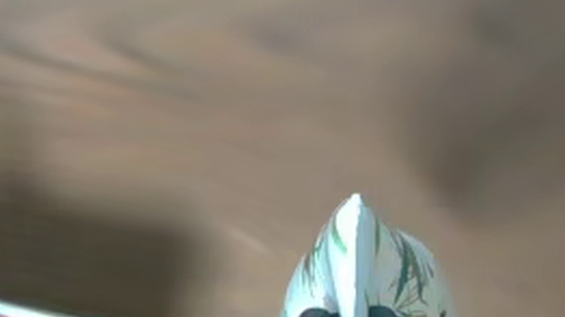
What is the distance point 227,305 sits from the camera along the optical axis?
0.414m

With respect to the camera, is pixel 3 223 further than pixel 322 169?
Yes

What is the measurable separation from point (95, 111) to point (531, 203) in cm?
28.3

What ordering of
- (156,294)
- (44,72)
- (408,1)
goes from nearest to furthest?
(156,294), (408,1), (44,72)

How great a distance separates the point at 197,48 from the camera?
1.549 ft

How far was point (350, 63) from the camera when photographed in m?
0.446

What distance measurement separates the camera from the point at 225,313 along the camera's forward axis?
41.3 centimetres

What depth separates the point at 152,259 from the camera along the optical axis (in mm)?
432

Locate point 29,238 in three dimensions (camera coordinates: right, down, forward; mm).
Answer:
(-156, 49, 453)

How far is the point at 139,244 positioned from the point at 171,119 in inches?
3.22

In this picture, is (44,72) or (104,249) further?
(44,72)

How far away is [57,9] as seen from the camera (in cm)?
50.4

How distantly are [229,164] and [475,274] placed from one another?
16.2cm

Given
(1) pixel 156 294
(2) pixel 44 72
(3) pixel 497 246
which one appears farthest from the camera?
(2) pixel 44 72

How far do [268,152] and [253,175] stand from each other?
0.017 m

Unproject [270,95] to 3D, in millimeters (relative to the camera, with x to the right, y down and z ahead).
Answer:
(-7, -41, 451)

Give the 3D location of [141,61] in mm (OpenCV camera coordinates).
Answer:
(-94, -66, 478)

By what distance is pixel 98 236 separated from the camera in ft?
1.456

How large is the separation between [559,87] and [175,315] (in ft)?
0.873

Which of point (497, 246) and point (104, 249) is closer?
point (497, 246)

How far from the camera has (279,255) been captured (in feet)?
1.367

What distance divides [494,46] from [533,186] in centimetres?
9.3

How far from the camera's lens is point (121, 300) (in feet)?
1.403
